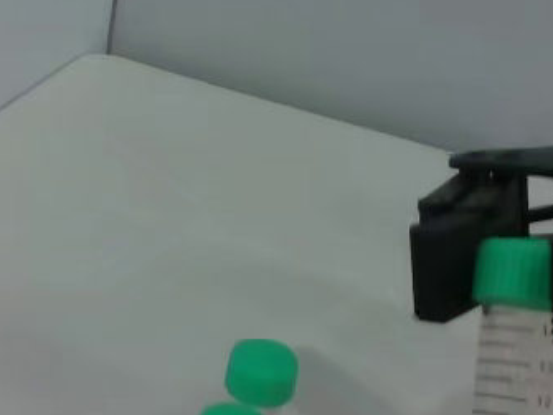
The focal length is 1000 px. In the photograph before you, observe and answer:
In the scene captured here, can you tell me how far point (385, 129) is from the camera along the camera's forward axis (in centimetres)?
81.2

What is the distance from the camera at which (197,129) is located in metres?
0.73

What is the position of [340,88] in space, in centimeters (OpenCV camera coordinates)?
(5.1, -9.4, 80.3)

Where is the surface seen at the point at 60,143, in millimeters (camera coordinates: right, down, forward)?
(-143, -43, 655)

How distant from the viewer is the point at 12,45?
658 millimetres

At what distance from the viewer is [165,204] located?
61.7 cm

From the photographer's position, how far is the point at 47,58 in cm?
72.5

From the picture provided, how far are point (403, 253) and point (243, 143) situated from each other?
0.16 meters

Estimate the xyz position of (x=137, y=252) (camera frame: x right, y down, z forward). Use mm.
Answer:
(-78, 25, 562)

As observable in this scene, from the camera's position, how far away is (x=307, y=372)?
19.79 inches

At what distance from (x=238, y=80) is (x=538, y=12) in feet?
0.77

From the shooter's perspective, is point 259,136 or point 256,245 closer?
point 256,245

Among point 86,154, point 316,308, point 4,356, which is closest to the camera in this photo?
point 4,356

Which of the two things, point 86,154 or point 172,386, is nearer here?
point 172,386

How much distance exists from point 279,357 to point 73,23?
1.663 ft

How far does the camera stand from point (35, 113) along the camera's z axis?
0.69 meters

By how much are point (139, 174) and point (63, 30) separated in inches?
6.24

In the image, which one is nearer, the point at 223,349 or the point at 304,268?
the point at 223,349

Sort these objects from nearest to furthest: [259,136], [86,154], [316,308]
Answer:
1. [316,308]
2. [86,154]
3. [259,136]

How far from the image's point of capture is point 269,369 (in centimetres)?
29.6

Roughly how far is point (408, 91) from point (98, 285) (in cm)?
35.7

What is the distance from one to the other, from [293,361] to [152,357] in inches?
7.55

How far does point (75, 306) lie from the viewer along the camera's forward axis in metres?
0.50
